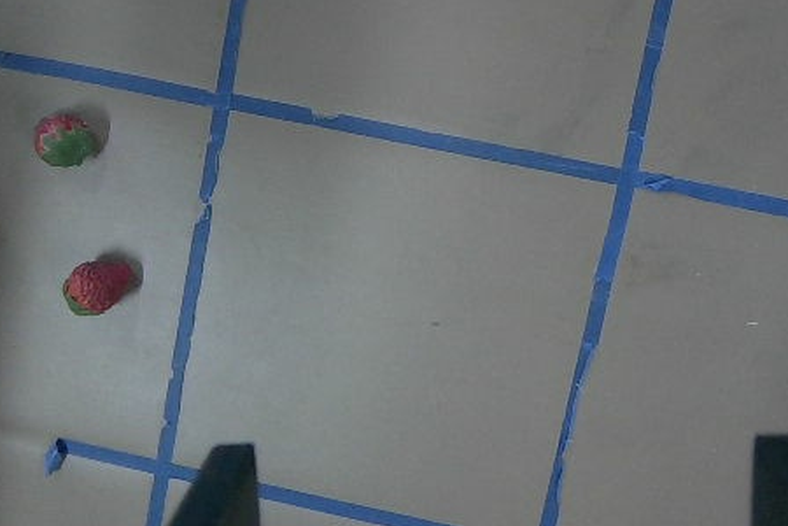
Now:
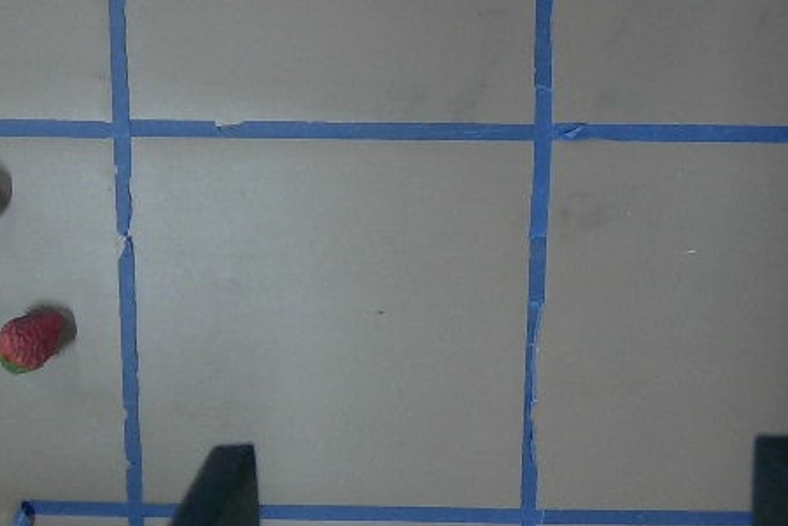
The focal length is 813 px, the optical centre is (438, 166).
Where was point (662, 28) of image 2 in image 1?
[765, 98]
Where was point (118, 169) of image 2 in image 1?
[211, 138]
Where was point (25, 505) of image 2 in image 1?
[59, 443]
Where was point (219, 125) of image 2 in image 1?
[316, 114]
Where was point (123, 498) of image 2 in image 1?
[153, 455]
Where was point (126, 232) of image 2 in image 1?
[207, 199]
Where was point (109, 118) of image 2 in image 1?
[213, 88]
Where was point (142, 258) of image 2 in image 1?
[217, 227]
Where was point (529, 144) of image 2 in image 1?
[612, 187]
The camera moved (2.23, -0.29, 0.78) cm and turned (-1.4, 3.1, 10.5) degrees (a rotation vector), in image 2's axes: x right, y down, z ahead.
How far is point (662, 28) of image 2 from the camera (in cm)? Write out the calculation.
Match in image 1: (765, 98)
Lens distortion: small
Corrected for the turn = (765, 98) rotated by (1.4, -3.1, -10.5) degrees = (697, 26)
Disparity in x = 697 − 662 = 35 px
Pixels from centre = 697 − 438 = 259 px
Depth = (focal length × move right − pixels from centre × move ahead) ÷ disparity = (813 × 2.23 − 259 × 0.78) ÷ 35 = (1812.99 − 202.02) ÷ 35 = 1610.97 ÷ 35 = 46.0 cm
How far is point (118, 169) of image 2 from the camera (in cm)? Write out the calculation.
Match in image 1: (211, 138)
Lens distortion: small
Corrected for the turn = (211, 138) rotated by (1.4, -3.1, -10.5) degrees = (160, 164)
Disparity in x = 160 − 118 = 42 px
Pixels from centre = 160 − 438 = -278 px
Depth = (focal length × move right − pixels from centre × move ahead) ÷ disparity = (813 × 2.23 − (-278) × 0.78) ÷ 42 = (1812.99 − (-216.84)) ÷ 42 = 2029.83 ÷ 42 = 48.3 cm
